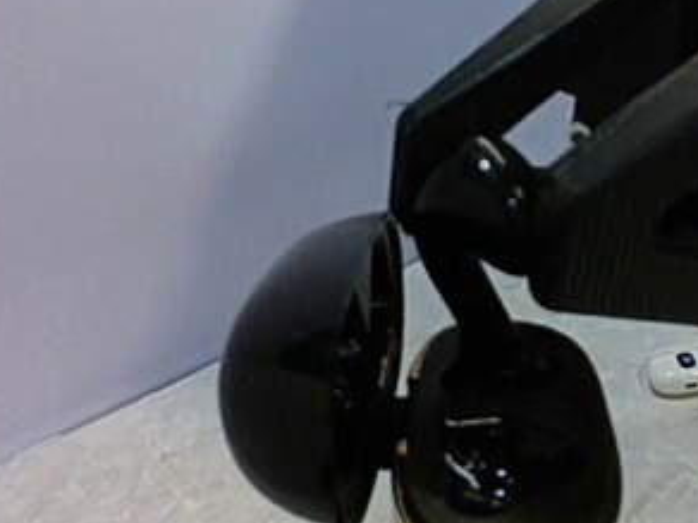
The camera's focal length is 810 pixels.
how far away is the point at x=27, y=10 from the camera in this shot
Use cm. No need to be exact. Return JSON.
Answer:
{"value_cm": 55}
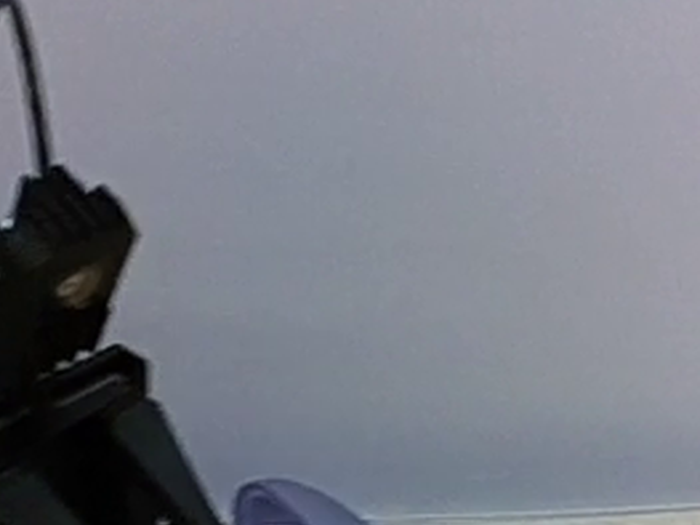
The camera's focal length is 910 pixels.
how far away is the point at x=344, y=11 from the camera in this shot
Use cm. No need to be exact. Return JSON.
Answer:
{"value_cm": 53}
